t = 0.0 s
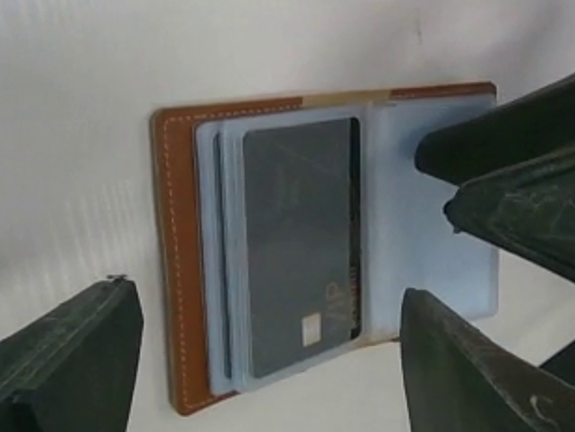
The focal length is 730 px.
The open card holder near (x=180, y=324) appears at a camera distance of 23.9 cm.
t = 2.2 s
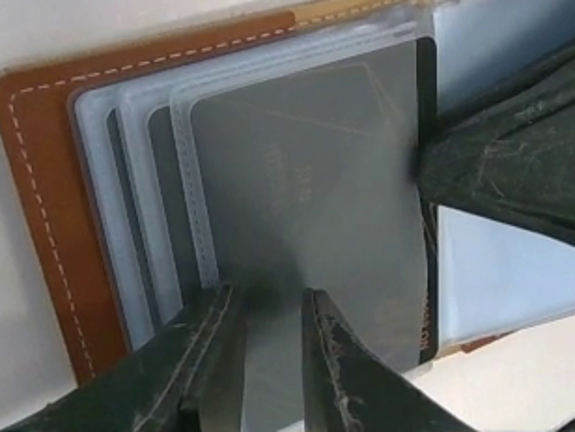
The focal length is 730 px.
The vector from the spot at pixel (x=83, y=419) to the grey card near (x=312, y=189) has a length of 8.1 cm.
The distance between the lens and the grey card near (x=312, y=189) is 14.9 cm.
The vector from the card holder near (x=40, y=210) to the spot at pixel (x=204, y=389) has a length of 5.5 cm.
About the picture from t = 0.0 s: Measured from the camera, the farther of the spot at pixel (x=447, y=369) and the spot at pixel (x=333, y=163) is the spot at pixel (x=333, y=163).
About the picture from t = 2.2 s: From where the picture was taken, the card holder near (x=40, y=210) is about 13.2 cm away.
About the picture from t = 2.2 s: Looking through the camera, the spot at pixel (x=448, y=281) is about 18.5 cm away.
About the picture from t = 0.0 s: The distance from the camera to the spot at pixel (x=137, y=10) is 21.6 cm.
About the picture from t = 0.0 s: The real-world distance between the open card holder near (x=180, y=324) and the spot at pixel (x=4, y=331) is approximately 5.5 cm.
